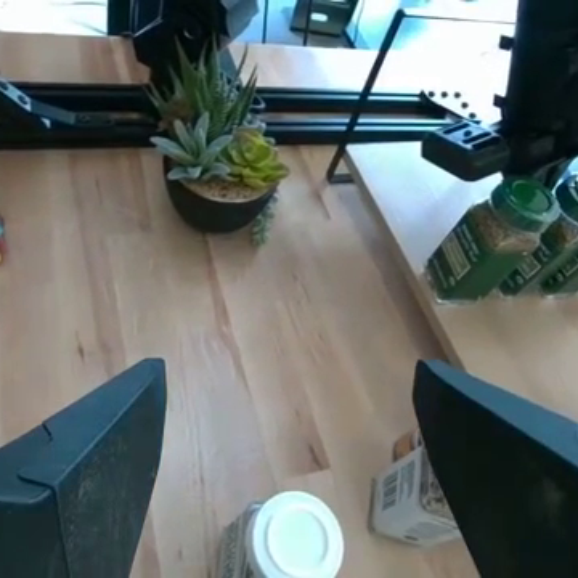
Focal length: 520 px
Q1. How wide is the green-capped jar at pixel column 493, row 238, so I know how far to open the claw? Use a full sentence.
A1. The real width of the green-capped jar at pixel column 493, row 238 is roughly 5.3cm.

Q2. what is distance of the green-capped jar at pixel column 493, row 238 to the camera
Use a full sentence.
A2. Along the camera's viewing axis, the green-capped jar at pixel column 493, row 238 is 36.9cm out.

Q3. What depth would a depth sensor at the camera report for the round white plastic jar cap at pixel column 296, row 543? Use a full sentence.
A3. The round white plastic jar cap at pixel column 296, row 543 has a depth from the camera of 24.0cm.

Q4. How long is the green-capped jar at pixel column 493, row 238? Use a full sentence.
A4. A ruler laid along the green-capped jar at pixel column 493, row 238 would read about 11.1cm.

